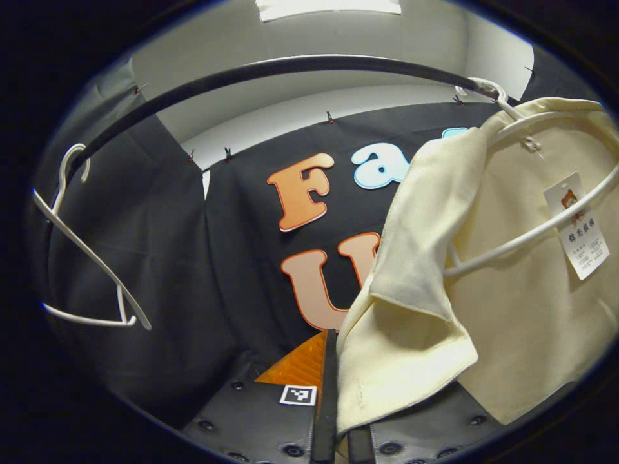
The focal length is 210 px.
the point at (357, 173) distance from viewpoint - 70.3 cm
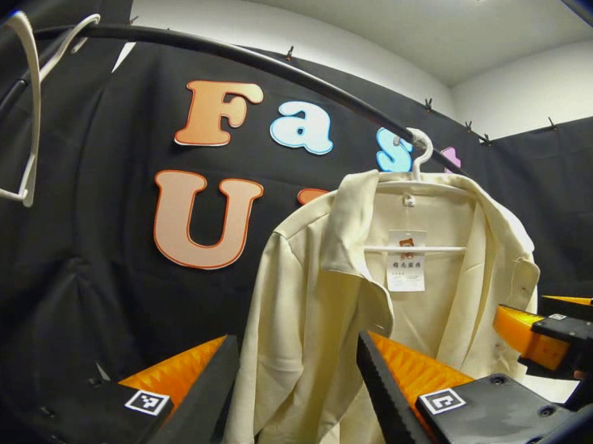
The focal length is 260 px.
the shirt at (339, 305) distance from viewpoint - 29.1 cm
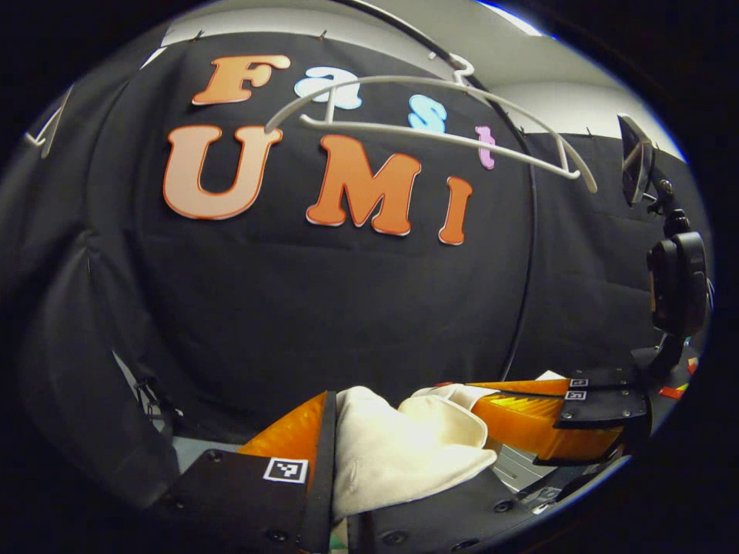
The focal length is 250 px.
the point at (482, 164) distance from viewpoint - 77.8 cm
